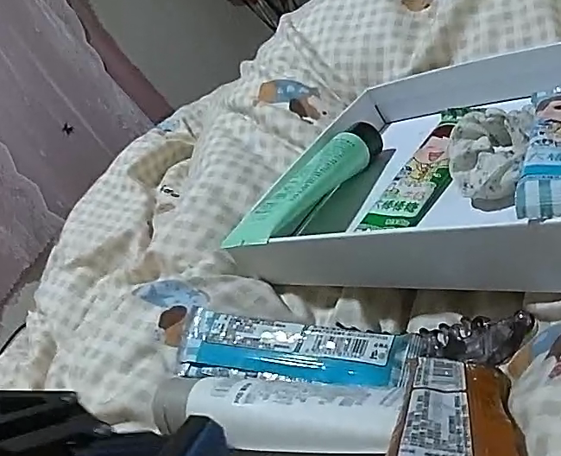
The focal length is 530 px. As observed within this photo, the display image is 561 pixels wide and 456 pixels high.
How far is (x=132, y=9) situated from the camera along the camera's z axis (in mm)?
1912

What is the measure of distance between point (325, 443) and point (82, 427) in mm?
104

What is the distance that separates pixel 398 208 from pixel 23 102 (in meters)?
1.643

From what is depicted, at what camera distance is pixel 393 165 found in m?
0.395

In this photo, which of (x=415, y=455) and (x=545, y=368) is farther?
(x=545, y=368)

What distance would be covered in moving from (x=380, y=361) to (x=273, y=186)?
0.187 metres

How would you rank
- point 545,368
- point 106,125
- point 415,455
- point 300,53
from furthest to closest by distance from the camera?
point 106,125
point 300,53
point 545,368
point 415,455

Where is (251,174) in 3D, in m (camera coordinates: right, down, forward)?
(-0.024, -0.043, 0.431)

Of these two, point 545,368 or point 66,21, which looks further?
point 66,21

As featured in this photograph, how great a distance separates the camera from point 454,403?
0.156 meters

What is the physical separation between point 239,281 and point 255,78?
10.01 inches

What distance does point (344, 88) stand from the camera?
47.3 centimetres

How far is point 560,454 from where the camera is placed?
0.110 meters

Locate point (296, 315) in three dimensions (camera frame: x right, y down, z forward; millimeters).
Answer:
(10, 55, 337)

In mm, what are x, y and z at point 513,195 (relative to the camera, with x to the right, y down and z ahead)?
(124, -19, 267)

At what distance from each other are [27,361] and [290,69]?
14.19 inches

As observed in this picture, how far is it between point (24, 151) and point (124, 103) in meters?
0.408

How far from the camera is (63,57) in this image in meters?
1.681

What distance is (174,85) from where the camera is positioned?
2016mm

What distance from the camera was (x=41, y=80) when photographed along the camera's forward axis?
5.374 feet

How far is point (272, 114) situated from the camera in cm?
47.9

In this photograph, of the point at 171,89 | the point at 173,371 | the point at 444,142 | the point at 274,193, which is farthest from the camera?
the point at 171,89

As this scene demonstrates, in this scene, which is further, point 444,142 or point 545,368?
point 444,142
